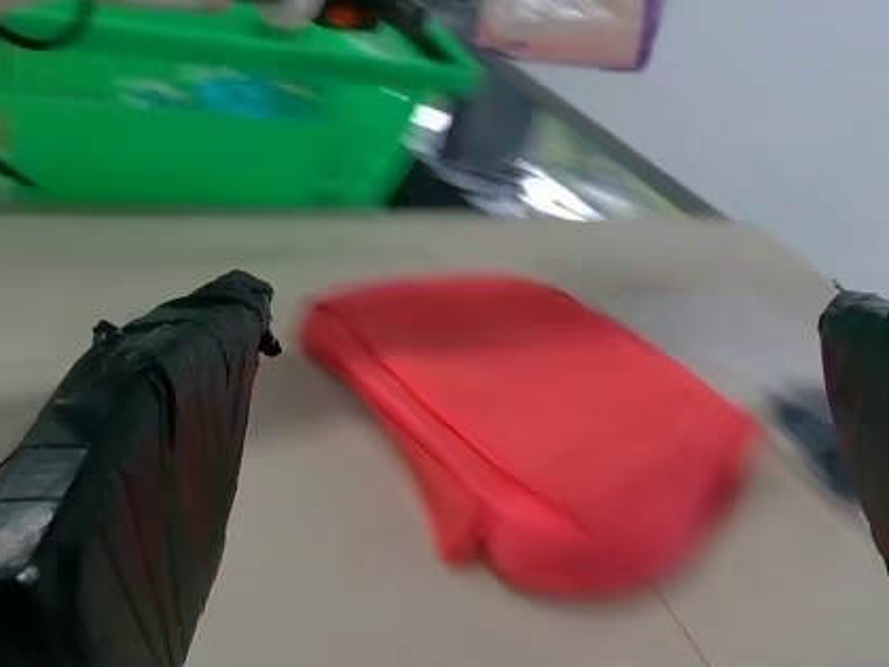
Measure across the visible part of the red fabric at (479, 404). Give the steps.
Real span ~ 22.6 cm
Opposite edges: (325, 299), (694, 551)
Span in pixels = sqrt((694 - 325)**2 + (551 - 299)**2) = 447 px
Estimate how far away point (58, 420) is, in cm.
6.6
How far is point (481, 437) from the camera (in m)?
0.382
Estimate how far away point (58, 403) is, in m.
0.068
